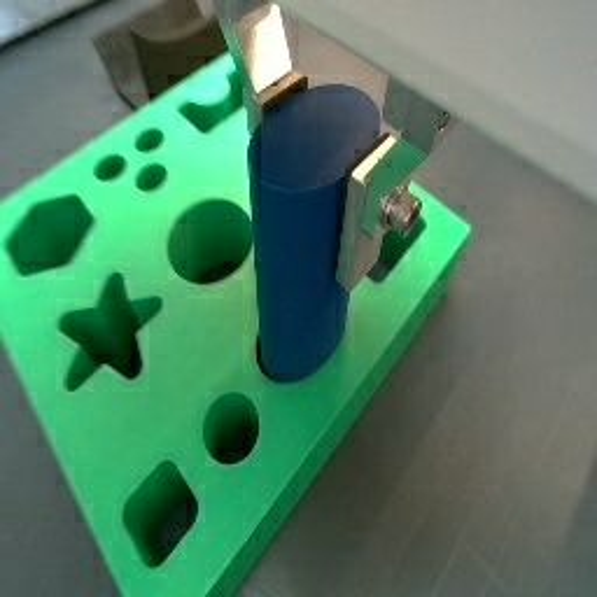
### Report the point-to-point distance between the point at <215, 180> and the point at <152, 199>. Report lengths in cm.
4

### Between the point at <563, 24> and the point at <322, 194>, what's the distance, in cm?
7

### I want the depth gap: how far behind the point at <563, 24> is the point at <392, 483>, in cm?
15

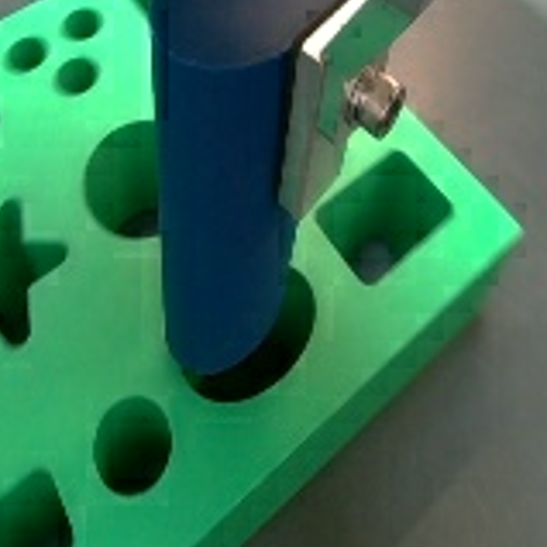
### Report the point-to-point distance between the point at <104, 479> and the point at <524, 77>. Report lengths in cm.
31

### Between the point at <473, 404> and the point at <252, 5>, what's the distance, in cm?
19

